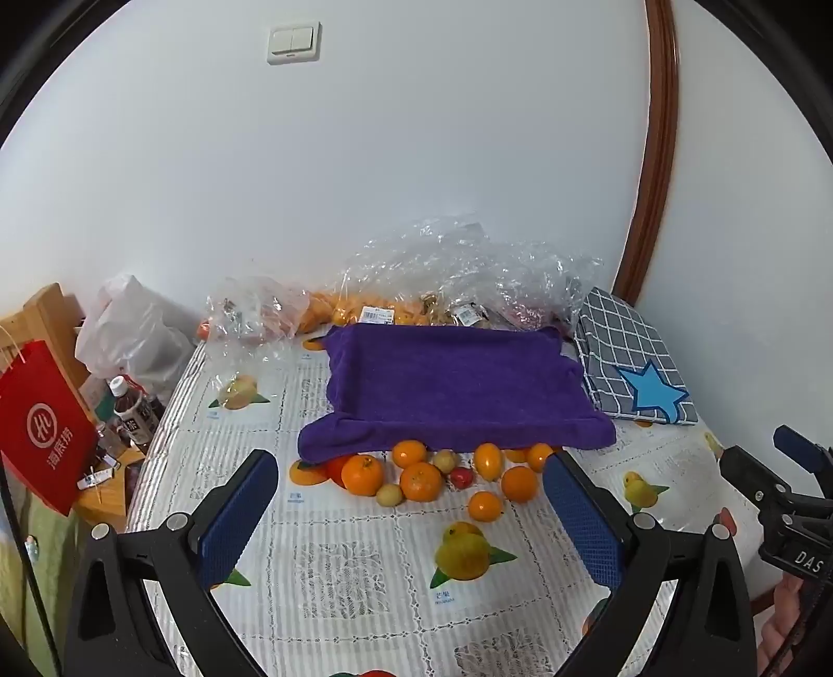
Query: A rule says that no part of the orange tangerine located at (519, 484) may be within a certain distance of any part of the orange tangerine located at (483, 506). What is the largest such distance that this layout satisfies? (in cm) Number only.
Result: 1.8
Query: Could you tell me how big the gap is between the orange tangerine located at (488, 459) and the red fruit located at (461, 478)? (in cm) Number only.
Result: 1.2
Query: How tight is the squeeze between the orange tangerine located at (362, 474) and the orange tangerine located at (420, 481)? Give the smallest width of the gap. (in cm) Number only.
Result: 1.6
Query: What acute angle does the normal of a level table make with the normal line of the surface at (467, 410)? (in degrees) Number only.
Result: 1
